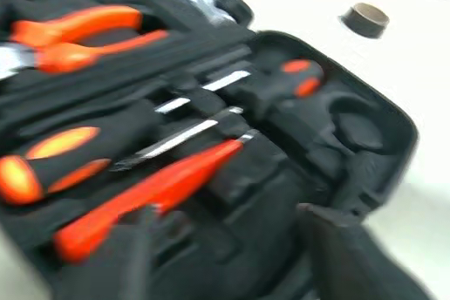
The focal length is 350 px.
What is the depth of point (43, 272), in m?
0.110
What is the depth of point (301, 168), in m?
0.193
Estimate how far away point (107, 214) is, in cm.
12.8
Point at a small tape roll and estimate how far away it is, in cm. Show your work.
Location: (364, 20)
Edges: (350, 10), (384, 31)
Size in pixels = sqrt((384 - 350)^2 + (31 - 10)^2) = 40 px
Real size: about 4.3 cm
Distance = focal length * real size / size in pixels = 350 * 4.3 / 40 = 37.6 cm
